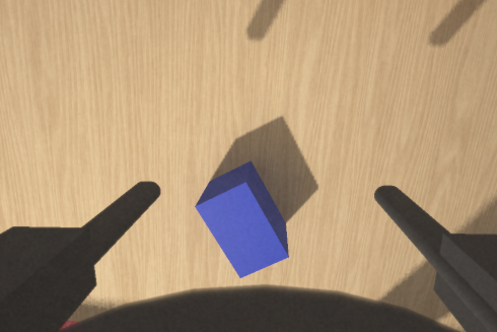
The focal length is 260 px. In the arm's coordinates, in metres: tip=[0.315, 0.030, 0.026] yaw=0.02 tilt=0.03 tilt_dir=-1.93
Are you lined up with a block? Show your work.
Block: pixel (244, 219)
Where the gripper would land: (269, 145)
Offset right in the image ≈ -0.017 m
Offset up in the image ≈ -0.043 m
Image right, in the arm's axes = (cos(yaw), sin(yaw)) = (cos(0.02), sin(0.02)) = (1.000, 0.020)
Image up, in the arm's axes = (-sin(yaw), cos(yaw)) = (-0.020, 1.000)
Move = offset right · image right + offset up · image up = -0.017 · (1.000, 0.020) + (-0.043) · (-0.020, 1.000) = (-0.016, -0.043) m
New position = tip + move = (0.315, 0.030) + (-0.016, -0.043) = (0.299, -0.013) m
Length of the move = √((-0.016)² + (-0.043)²) = 0.046 m
Lined up (within 0.02 m)? 0.046 ≥ 0.02, so no
